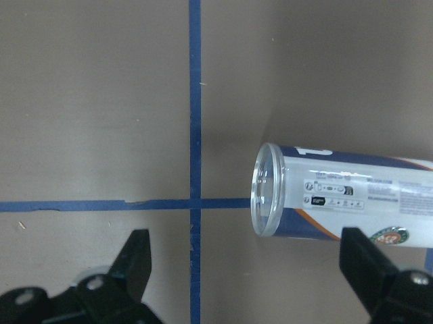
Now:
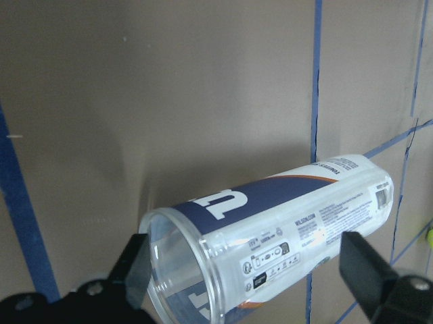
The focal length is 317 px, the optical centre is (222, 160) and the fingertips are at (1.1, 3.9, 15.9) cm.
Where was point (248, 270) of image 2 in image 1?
[309, 188]
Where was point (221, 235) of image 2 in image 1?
[296, 161]
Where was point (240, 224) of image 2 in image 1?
[315, 161]
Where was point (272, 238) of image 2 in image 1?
[339, 179]
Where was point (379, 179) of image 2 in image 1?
out of view
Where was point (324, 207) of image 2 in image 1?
[406, 181]
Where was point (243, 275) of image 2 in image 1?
[304, 189]
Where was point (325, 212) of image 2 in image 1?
[406, 185]
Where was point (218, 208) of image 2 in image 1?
[304, 150]
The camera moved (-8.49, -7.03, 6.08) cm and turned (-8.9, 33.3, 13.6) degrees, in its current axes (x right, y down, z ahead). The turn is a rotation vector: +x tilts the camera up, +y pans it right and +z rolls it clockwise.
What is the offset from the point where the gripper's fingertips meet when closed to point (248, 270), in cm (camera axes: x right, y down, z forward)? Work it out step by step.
Match in image 1: (309, 188)
Lens distortion: small
With the camera's turn undone = (309, 188) rotated by (8.9, -33.3, -13.6) degrees = (119, 139)
Disparity in y = 139 - 270 = -131 px
Pixels from centre = 139 - 160 = -21 px
Depth = (focal length * move down - pixels from centre * move ahead) / disparity = (317 * (-7.03) - (-21) * 6.08) / (-131) = (-2228.51 - (-127.68)) / (-131) = -2100.83 / (-131) = 16.0 cm
Right of the camera = (x - centre x) * depth / focal length = (248 - 222) * 16.0 / 317 = 1.3 cm
Down from the camera = (y - centre y) * depth / focal length = (270 - 160) * 16.0 / 317 = 5.6 cm
Offset = (right, down, depth) - fingertips = (1.3, 5.6, 16.0) - (1.1, 3.9, 15.9) = (0.2, 1.7, 0.1) cm
Between the fingers? maybe
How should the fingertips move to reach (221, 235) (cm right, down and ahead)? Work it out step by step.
Match in image 1: (296, 161)
Lens distortion: small
With the camera's turn undone = (296, 161) rotated by (8.9, -33.3, -13.6) degrees = (98, 114)
Disparity in x = 98 - 221 = -123 px
Pixels from centre = 98 - 222 = -124 px
Depth = (focal length * move right - pixels from centre * move ahead) / disparity = (317 * (-8.49) - (-124) * 6.08) / (-123) = (-2691.33 - (-753.92)) / (-123) = -1937.41 / (-123) = 15.8 cm
Right of the camera = (x - centre x) * depth / focal length = (221 - 222) * 15.8 / 317 = 0.0 cm
Down from the camera = (y - centre y) * depth / focal length = (235 - 160) * 15.8 / 317 = 3.7 cm
Offset = (right, down, depth) - fingertips = (0.0, 3.7, 15.8) - (1.1, 3.9, 15.9) = (-1.1, -0.2, -0.1) cm
Between the fingers? yes
